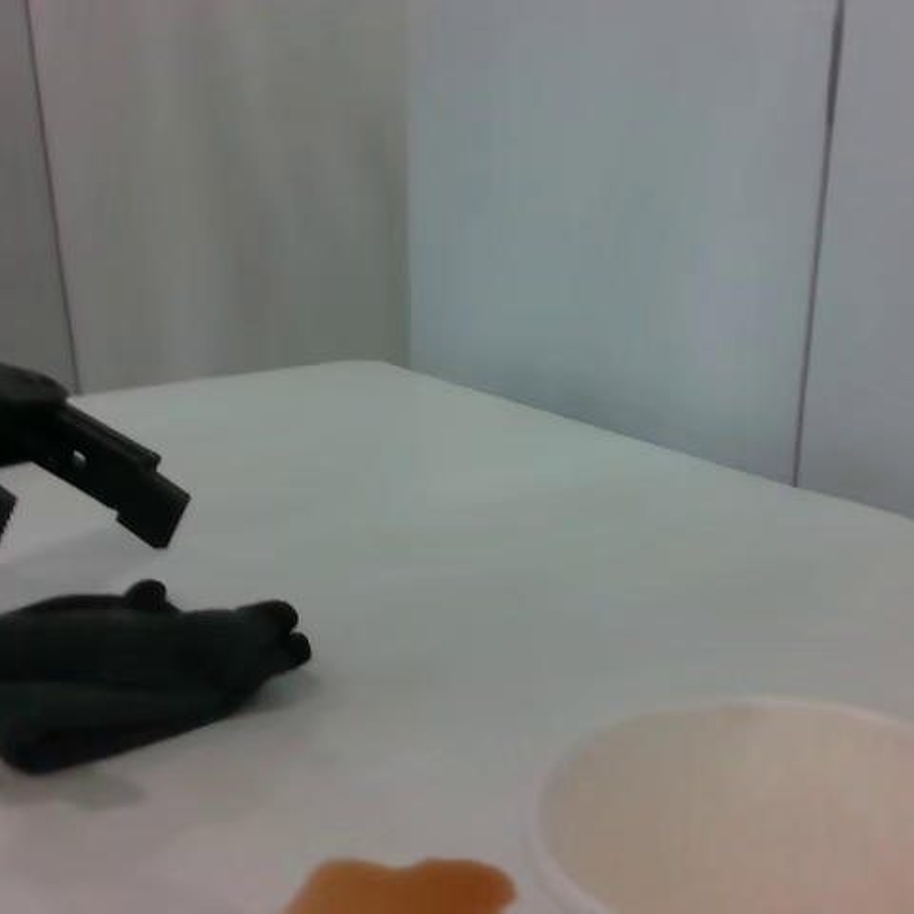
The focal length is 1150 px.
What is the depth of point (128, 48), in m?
1.450
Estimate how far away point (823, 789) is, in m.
0.328
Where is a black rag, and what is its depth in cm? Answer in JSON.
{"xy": [84, 676], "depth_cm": 35.7}
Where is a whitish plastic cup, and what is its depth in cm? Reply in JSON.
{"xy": [770, 804], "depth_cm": 32.0}
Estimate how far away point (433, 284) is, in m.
0.862
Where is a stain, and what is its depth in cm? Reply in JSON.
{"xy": [347, 886], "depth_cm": 28.5}
